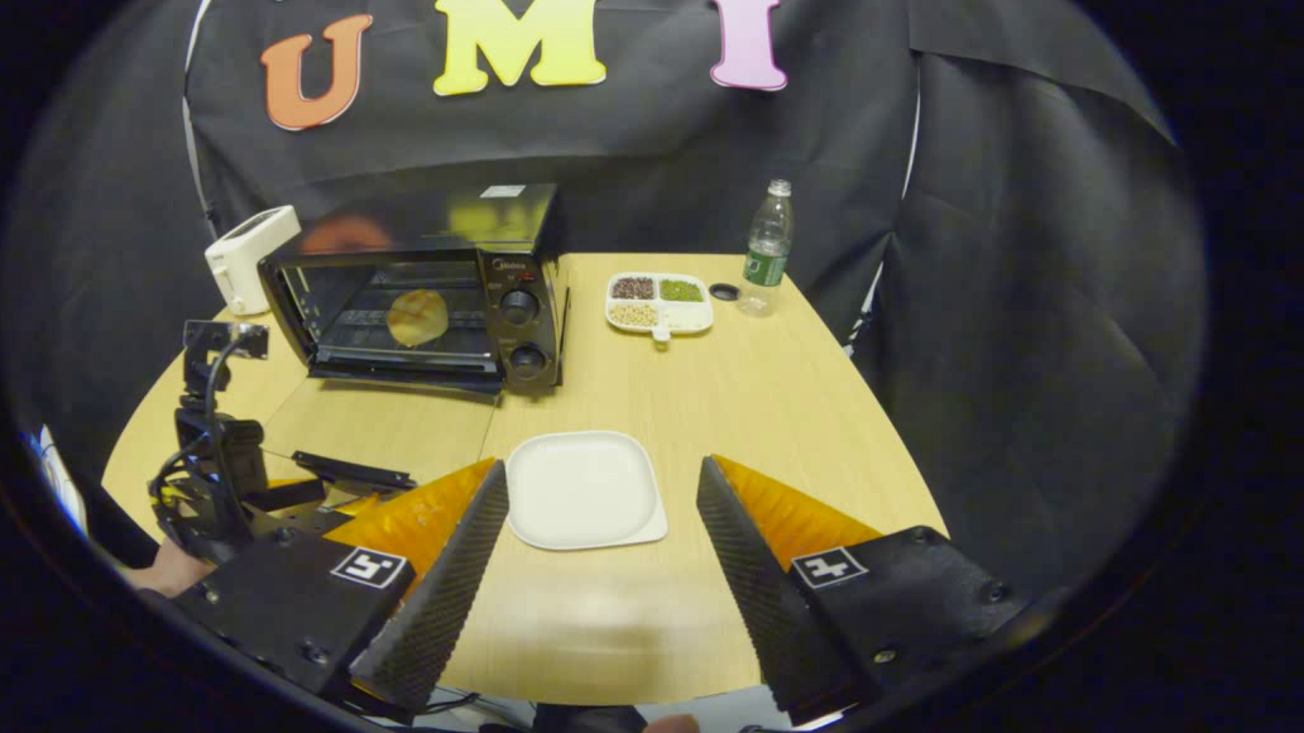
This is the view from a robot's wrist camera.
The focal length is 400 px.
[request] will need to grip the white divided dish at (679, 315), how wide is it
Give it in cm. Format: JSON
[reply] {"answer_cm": 15.5}
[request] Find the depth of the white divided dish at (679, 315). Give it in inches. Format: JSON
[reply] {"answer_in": 22.0}
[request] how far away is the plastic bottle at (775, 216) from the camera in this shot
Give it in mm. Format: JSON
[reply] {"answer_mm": 486}
